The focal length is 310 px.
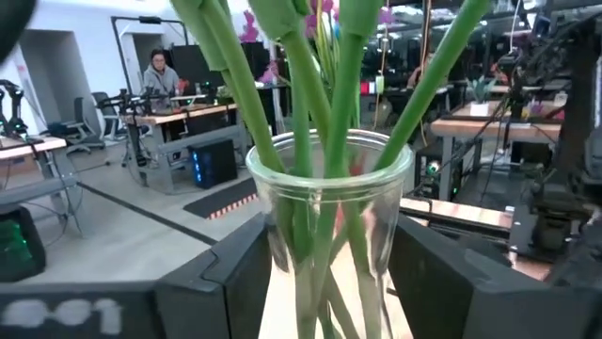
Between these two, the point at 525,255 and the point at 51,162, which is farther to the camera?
the point at 51,162

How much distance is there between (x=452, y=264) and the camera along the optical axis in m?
0.067

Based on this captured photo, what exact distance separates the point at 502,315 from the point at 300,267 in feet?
0.164

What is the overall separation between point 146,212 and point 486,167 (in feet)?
10.101

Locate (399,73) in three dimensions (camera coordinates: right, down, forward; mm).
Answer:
(1399, -1430, 4409)

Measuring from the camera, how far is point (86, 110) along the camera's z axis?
4366mm

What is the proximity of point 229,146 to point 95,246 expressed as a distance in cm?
152.9

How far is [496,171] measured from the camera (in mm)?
2629

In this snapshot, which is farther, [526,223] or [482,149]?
[482,149]

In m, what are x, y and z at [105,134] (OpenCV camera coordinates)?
(-2.767, -0.538, 4.241)

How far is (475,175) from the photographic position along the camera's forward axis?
2590 millimetres

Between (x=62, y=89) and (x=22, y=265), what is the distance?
131.90 inches

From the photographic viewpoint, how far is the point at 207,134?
328.7cm

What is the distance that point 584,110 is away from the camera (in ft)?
1.471

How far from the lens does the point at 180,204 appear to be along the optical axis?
2.830 meters

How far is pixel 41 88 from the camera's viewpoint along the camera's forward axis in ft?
14.162
